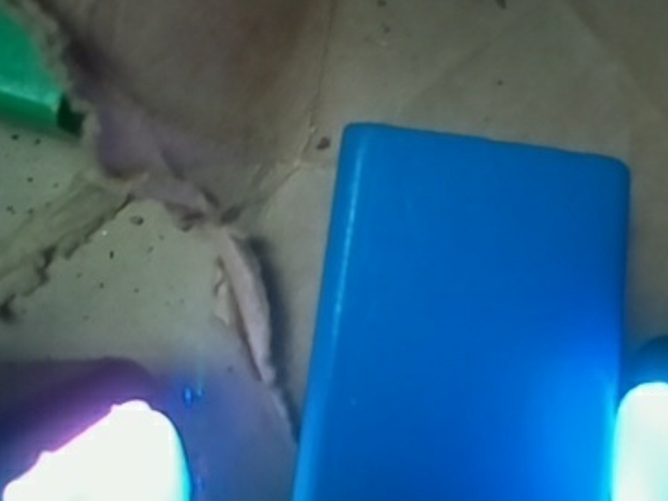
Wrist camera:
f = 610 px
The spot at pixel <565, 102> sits 8 cm from the camera.
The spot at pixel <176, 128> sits 6 cm from the camera.
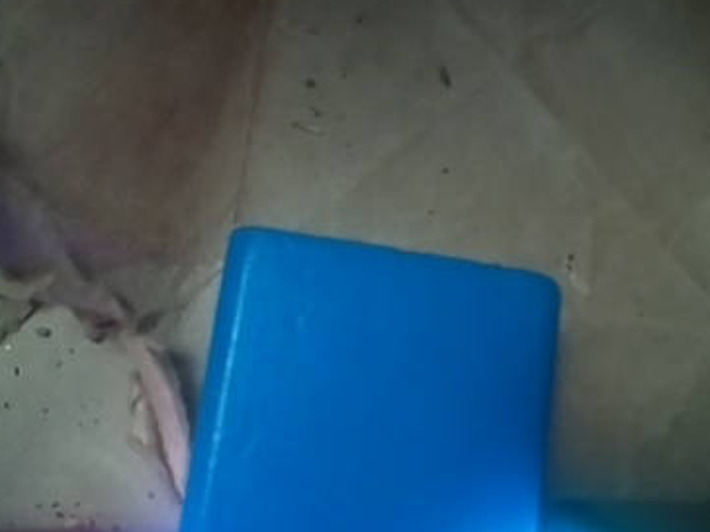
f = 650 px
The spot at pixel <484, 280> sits 6 cm from the camera.
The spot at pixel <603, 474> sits 7 cm from the camera.
